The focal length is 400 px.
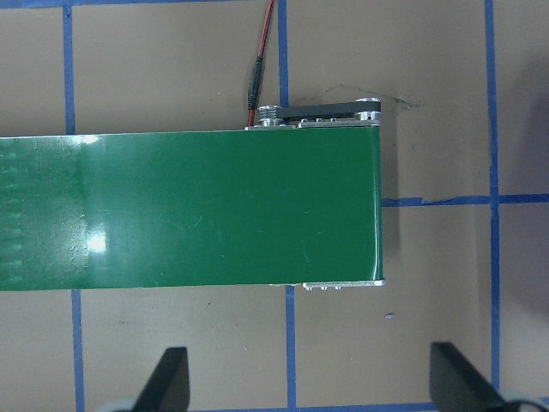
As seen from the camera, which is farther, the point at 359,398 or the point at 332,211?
the point at 359,398

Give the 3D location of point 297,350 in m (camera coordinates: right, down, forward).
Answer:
(0.020, 0.169, 0.455)

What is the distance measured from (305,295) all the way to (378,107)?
0.220 meters

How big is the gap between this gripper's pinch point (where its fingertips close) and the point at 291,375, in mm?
327

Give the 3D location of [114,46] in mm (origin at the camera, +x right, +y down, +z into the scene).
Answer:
(-184, -175, 441)

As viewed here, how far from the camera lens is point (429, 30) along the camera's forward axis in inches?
17.57

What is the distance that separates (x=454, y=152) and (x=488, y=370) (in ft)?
0.843

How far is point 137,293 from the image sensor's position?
0.450 metres

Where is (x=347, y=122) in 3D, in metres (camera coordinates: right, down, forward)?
(0.065, -0.077, 0.376)

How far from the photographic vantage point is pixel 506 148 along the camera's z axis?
0.452 m

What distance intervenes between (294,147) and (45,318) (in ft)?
1.124

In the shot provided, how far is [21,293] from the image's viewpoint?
0.448 meters

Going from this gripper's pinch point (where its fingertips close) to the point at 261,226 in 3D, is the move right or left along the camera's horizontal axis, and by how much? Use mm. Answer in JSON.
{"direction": "left", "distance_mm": 29}

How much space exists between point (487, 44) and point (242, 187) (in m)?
0.325

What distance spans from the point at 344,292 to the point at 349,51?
272mm

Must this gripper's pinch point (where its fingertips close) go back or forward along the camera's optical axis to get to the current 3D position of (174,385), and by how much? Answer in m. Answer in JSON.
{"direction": "back", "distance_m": 0.033}

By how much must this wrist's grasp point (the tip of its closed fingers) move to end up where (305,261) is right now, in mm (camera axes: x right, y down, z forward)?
(14, -4, 222)

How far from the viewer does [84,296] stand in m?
0.449

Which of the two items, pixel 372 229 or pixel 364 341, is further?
pixel 364 341

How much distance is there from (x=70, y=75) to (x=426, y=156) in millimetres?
410

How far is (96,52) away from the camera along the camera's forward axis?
1.446 feet

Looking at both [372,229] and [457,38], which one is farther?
[457,38]

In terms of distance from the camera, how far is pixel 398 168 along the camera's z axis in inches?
17.75

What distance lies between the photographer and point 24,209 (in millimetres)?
377

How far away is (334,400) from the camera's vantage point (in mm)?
458
